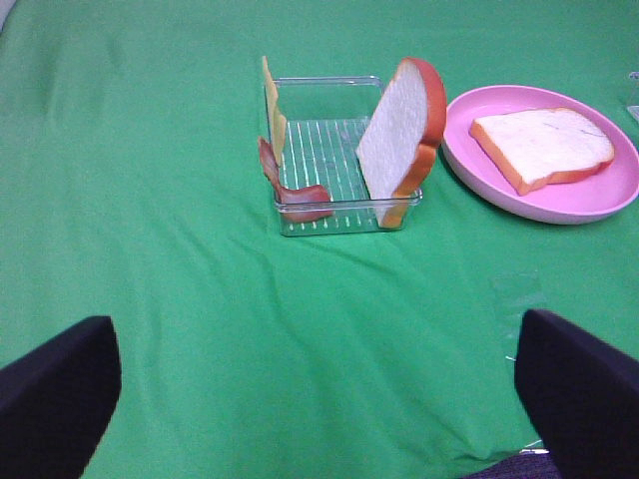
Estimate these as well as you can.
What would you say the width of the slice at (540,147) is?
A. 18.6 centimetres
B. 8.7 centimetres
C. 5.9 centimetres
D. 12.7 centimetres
D.
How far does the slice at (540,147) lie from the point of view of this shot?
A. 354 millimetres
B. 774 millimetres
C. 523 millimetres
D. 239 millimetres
C.
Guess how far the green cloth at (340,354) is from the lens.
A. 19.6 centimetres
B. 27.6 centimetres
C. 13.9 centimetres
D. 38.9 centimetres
D.
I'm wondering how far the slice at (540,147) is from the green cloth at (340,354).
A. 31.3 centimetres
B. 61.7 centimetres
A.
